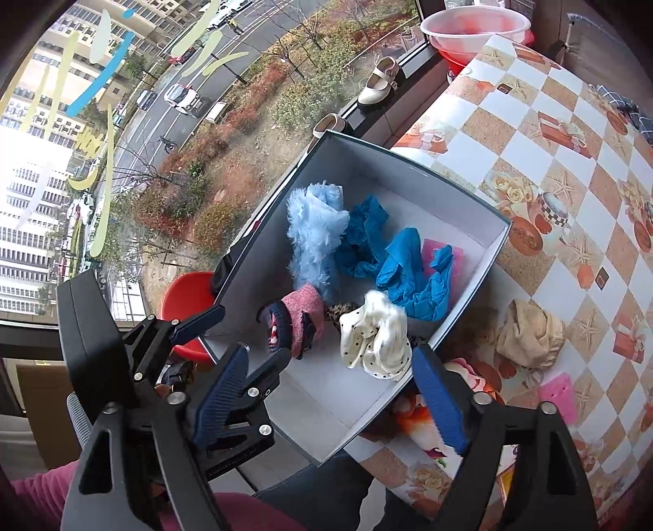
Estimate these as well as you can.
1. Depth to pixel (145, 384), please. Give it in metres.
0.127
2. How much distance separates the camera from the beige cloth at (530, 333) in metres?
0.176
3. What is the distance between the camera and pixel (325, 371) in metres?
0.301
